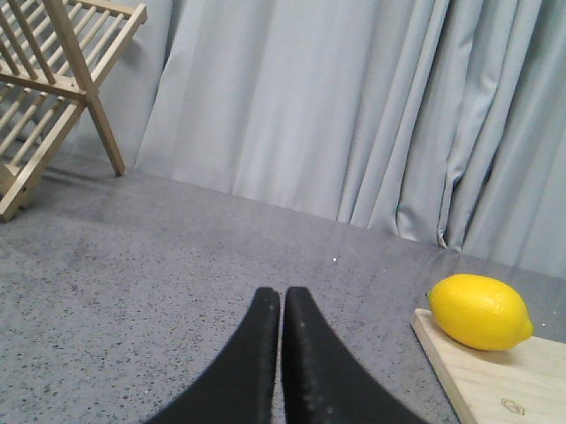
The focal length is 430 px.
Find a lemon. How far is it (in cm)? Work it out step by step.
Location: (480, 311)
Opposite edges: (444, 330), (517, 293)
Span in pixels = √((517 − 444)² + (330 − 293)²) = 82 px
Real span ≈ 7.2 cm
Depth = focal length × real span ÷ span in pixels = 430 × 7.2 ÷ 82 = 37.8 cm
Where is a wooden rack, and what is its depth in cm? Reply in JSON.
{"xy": [62, 46], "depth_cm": 47.7}
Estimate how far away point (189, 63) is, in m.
0.738
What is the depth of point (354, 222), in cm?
80.2
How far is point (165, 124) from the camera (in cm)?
76.9
